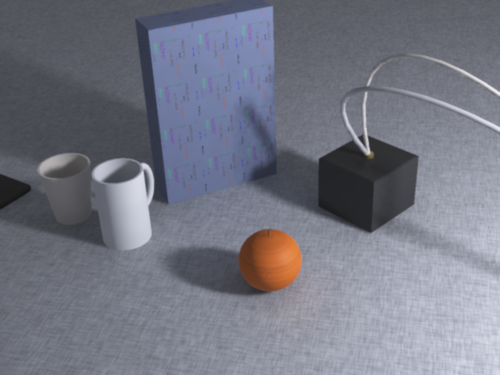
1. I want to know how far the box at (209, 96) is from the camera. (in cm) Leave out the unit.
108.0
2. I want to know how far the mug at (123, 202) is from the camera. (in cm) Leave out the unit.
100.3
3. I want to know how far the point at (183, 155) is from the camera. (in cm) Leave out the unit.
110.7
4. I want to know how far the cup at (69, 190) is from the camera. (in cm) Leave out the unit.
106.3
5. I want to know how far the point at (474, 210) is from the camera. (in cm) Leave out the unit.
109.3
